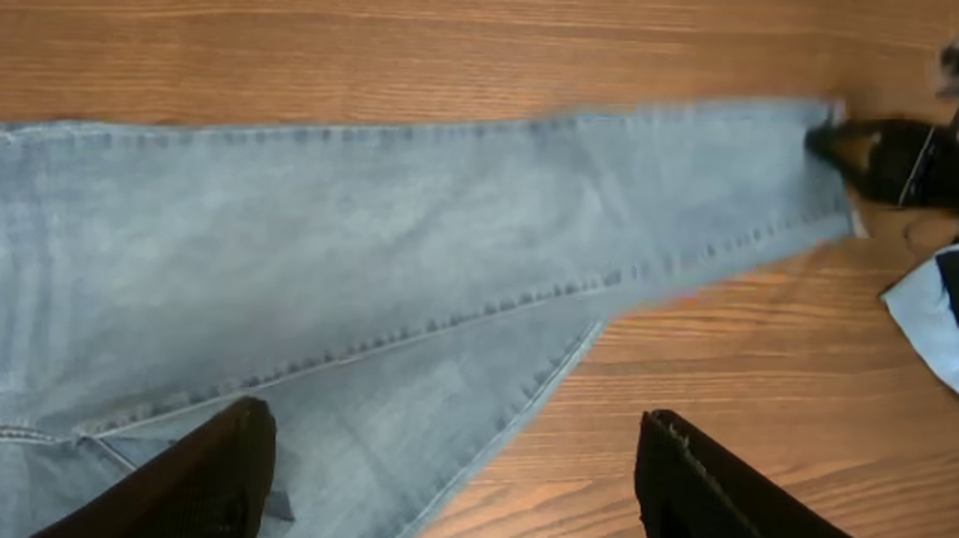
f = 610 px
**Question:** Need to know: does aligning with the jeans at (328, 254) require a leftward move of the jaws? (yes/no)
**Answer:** yes

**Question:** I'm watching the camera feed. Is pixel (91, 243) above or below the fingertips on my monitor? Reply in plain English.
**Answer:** In the 2D image, pixel (91, 243) is above the fingertips.

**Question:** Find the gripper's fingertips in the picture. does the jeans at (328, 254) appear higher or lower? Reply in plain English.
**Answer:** The jeans at (328, 254) is higher in the picture.

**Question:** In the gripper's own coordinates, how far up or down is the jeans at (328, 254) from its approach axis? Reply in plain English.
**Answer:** Move the gripper 157 mm down.

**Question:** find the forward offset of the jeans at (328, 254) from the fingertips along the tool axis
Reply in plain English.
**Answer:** That'd be 333 mm.

